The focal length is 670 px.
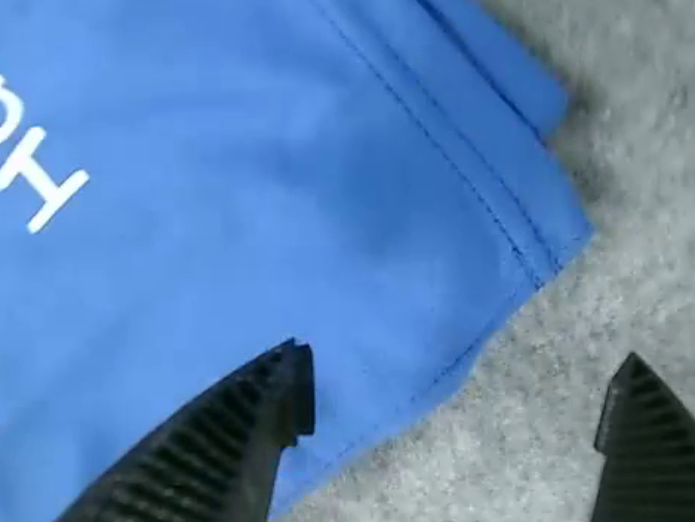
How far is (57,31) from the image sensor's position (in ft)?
0.573

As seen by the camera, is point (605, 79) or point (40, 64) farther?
point (40, 64)

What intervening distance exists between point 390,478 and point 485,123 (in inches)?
3.78

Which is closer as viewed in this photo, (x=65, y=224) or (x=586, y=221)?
(x=586, y=221)

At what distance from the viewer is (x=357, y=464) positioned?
18.2 centimetres

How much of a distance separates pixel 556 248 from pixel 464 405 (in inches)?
1.88

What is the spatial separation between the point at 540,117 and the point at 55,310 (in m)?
0.138

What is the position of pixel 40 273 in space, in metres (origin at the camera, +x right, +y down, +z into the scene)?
(-0.085, 0.004, 0.187)

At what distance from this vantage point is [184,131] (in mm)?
173

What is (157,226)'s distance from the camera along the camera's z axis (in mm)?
178

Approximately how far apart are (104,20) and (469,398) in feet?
0.437

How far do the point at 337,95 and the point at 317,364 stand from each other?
6.8 cm

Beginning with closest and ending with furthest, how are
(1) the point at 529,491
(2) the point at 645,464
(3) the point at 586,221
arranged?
1. (2) the point at 645,464
2. (3) the point at 586,221
3. (1) the point at 529,491

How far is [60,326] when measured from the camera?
0.189 m

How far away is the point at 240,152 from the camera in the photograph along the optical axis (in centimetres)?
17.1

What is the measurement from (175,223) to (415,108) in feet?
0.226

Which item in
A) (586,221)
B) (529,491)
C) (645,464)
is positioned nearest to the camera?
(645,464)

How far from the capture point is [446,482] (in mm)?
178

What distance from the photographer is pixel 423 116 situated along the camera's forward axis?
0.522 feet

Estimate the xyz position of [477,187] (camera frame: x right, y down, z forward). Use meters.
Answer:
(0.031, -0.017, 0.158)

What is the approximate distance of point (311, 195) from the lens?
0.556 feet

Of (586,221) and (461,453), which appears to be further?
(461,453)

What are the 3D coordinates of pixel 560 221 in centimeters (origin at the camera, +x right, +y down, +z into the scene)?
(4.9, -0.9, 15.5)
